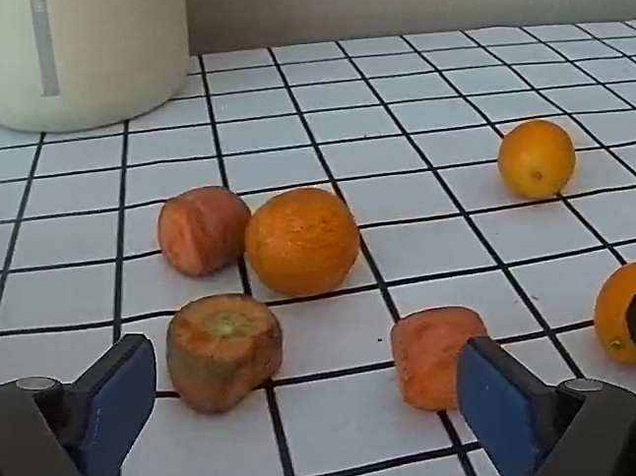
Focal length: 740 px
Prompt: Would you mind estimating how wide the small orange @ (304, 241) is?
Response: About 3.8 centimetres.

Prompt: What's the z-distance of the small orange @ (304, 241) from the camera?
Response: About 24.2 centimetres.

Prompt: What is the distance between the camera and the black grid @ (9, 255)?
Response: About 28.4 centimetres.

